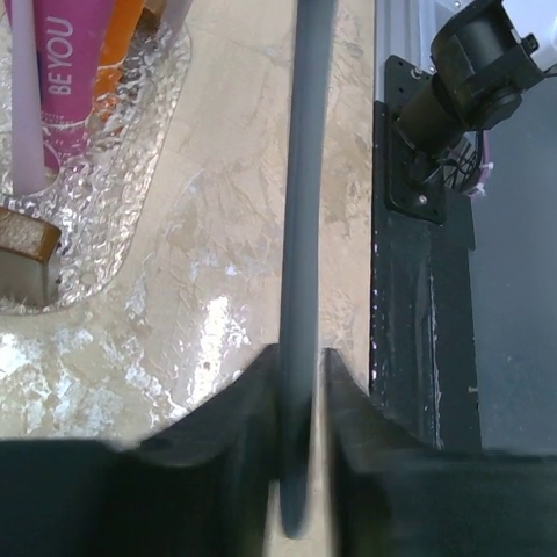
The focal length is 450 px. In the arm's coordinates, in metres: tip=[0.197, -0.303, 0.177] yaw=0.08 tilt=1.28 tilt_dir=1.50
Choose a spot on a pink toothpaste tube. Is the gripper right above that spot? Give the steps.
Pink toothpaste tube: pixel (64, 70)
Going straight down, the gripper lands at: (189, 413)
Offset right in the picture ≈ -0.097 m
Offset up in the picture ≈ 0.136 m
Picture right, in the arm's axes = (cos(yaw), sin(yaw)) = (cos(0.08), sin(0.08)) = (0.997, 0.080)
Picture up, in the arm's axes = (-sin(yaw), cos(yaw)) = (-0.080, 0.997)
Move = offset right * picture right + offset up * picture up = -0.097 * (0.997, 0.080) + 0.136 * (-0.080, 0.997) = (-0.108, 0.128) m
Goal = tip + move = (0.197, -0.303) + (-0.108, 0.128) = (0.089, -0.175) m
Distance to move = sqrt((-0.108)^2 + 0.128^2) = 0.167 m
Lined up (within 0.02 m)? 0.167 >= 0.02, so no
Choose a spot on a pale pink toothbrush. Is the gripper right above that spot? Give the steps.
Pale pink toothbrush: pixel (27, 116)
Going straight down, the gripper lands at: (189, 413)
Offset right in the picture ≈ -0.109 m
Offset up in the picture ≈ 0.118 m
Picture right, in the arm's axes = (cos(yaw), sin(yaw)) = (cos(0.08), sin(0.08)) = (0.997, 0.080)
Picture up, in the arm's axes = (-sin(yaw), cos(yaw)) = (-0.080, 0.997)
Move = offset right * picture right + offset up * picture up = -0.109 * (0.997, 0.080) + 0.118 * (-0.080, 0.997) = (-0.118, 0.109) m
Goal = tip + move = (0.197, -0.303) + (-0.118, 0.109) = (0.079, -0.194) m
Distance to move = sqrt((-0.118)^2 + 0.109^2) = 0.161 m
Lined up (within 0.02 m)? 0.161 >= 0.02, so no
